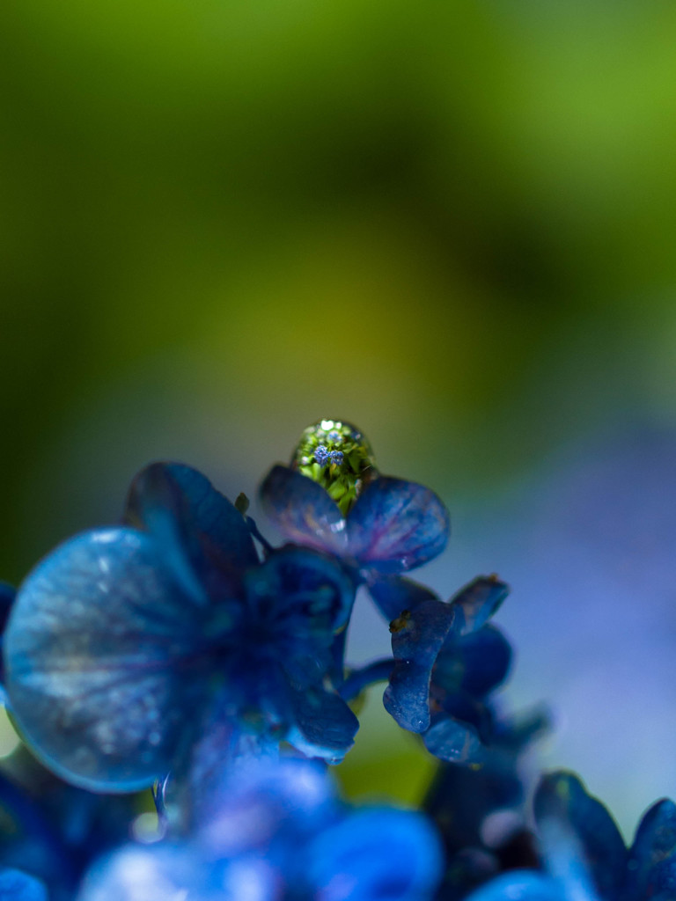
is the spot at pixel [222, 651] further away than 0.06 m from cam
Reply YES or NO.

YES.

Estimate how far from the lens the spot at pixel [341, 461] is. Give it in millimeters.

93 mm.

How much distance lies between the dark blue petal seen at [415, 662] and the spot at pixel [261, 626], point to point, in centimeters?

1 cm.

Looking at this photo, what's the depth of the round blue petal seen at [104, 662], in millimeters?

76 mm.

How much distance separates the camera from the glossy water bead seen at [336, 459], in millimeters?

93 mm.

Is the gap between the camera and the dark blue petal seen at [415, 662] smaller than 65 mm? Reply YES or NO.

NO.

